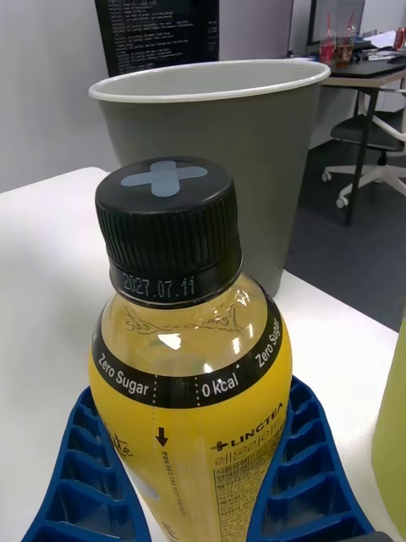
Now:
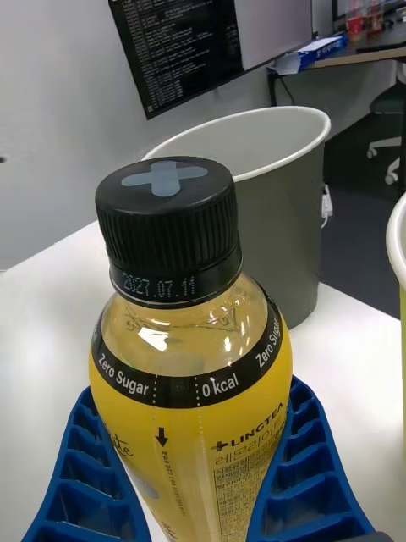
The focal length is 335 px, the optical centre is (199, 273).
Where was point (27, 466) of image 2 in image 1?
out of view
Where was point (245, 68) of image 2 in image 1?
hidden
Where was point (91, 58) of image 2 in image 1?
[60, 18]
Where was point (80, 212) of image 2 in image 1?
[25, 185]
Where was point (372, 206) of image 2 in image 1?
[324, 225]
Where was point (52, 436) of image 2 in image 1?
out of view
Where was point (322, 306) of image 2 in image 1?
[285, 293]
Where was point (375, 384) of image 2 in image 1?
[340, 377]
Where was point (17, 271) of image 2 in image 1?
out of view
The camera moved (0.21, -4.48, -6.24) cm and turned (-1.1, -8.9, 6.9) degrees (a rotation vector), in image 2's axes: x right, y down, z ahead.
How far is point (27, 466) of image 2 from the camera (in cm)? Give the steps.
Match in image 1: out of view, so can't triangulate
Estimated depth ≈ 38.1 cm
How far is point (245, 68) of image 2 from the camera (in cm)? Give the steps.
Match in image 1: hidden, so can't triangulate
Estimated depth ≈ 165.4 cm
